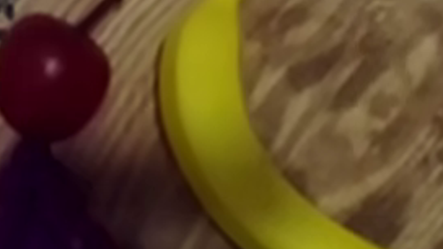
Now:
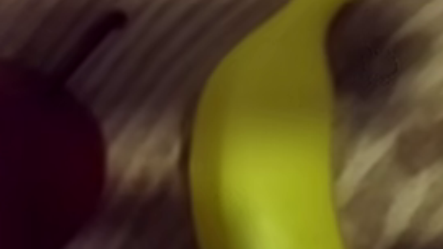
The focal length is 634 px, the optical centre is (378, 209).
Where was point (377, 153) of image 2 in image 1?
[275, 78]
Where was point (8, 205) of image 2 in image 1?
[54, 88]
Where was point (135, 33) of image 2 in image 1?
[127, 10]
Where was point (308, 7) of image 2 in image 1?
out of view
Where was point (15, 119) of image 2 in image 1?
[61, 42]
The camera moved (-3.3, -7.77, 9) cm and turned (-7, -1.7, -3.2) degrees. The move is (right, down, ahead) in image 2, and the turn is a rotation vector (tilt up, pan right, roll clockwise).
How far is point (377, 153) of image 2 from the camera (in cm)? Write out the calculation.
Match in image 1: (275, 78)
Lens distortion: small
Corrected for the turn = (275, 78) rotated by (7, 1.7, 3.2) degrees = (301, -10)
Parallax in y = -10 - 153 = -163 px
Pixels from centre = -10 - 209 = -219 px
Depth = (focal length * move down - pixels from centre * move ahead) / parallax = (634 * (-7.77) - (-219) * 9) / (-163) = (-4926.18 - (-1971)) / (-163) = -2955.18 / (-163) = 18.1 cm
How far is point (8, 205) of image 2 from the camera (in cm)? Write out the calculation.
Match in image 1: (54, 88)
Lens distortion: too large to triangulate
Depth by eye: about 12.0 cm
